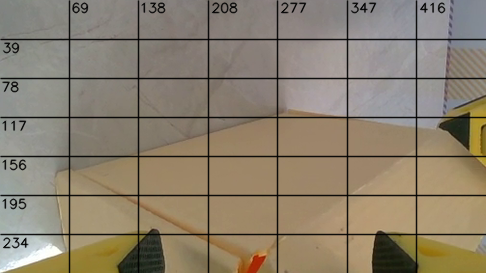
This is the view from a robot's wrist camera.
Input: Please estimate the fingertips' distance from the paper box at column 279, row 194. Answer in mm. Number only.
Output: 33
